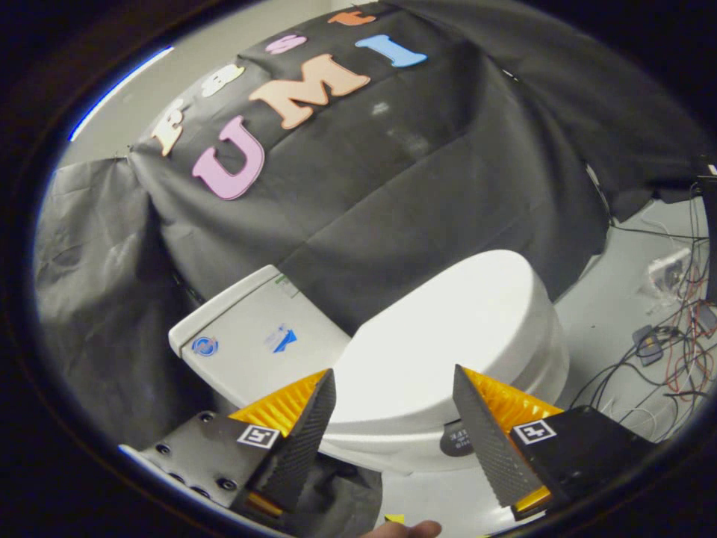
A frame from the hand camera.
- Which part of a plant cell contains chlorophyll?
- The chloroplasts
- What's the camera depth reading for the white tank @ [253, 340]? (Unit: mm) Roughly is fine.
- 442 millimetres.
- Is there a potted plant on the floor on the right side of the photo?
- No, there is no potted plant there.
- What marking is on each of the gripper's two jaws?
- Each jaw has a small black and white square tag on it.
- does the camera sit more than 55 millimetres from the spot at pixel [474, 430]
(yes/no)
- Yes.
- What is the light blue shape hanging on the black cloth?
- A letter I
